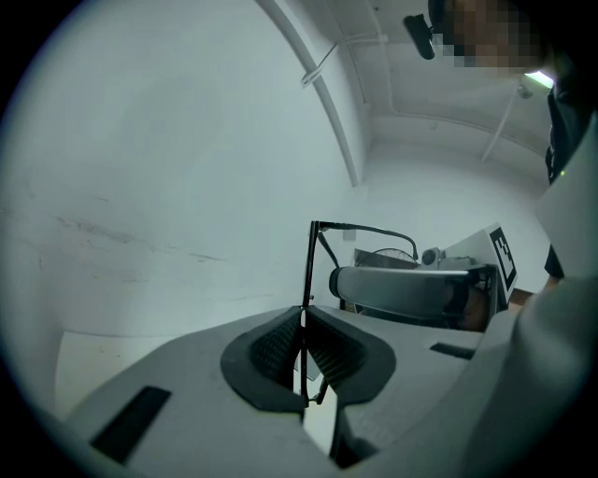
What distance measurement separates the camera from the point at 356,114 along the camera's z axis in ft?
3.793

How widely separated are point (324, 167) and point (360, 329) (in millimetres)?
1065

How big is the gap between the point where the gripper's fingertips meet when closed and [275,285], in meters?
0.691

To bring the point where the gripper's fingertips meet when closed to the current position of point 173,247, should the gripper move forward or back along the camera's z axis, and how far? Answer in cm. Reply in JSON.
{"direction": "forward", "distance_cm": 21.0}

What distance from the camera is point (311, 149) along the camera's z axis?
77.8 centimetres

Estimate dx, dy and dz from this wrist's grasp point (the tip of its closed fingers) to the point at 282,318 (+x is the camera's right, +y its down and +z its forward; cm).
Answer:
(-2.1, 0.5, -1.9)

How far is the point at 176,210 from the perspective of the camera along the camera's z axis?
310 mm

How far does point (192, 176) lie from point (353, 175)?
5.135 feet

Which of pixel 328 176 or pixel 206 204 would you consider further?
pixel 328 176

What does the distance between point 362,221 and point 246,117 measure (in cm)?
155.2

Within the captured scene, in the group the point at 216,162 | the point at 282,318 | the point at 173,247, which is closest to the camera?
the point at 282,318

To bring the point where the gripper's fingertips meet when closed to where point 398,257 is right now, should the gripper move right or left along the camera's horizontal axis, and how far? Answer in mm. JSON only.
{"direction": "right", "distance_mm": 1067}

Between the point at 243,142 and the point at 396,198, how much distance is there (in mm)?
1771

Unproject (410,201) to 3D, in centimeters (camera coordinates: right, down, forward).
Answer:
(133.2, -43.6, 142.4)

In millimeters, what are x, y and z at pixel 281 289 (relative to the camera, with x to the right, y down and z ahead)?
(-112, 318, 811)

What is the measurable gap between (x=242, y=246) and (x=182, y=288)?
0.844 ft

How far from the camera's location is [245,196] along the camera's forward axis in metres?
0.494

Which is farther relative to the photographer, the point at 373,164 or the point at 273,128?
the point at 373,164

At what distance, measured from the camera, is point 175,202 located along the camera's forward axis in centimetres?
30.4

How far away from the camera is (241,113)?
14.95 inches

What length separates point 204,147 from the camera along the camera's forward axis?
0.327 meters

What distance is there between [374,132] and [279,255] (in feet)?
7.832

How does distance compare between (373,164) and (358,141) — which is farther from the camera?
(373,164)

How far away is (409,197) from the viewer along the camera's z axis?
1.439 metres

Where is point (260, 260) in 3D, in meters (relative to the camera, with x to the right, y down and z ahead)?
(-0.183, 0.104, 0.622)

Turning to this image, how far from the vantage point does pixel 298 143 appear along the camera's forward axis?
0.669 metres

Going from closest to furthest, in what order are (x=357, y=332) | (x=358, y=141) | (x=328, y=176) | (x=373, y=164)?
(x=357, y=332)
(x=328, y=176)
(x=358, y=141)
(x=373, y=164)
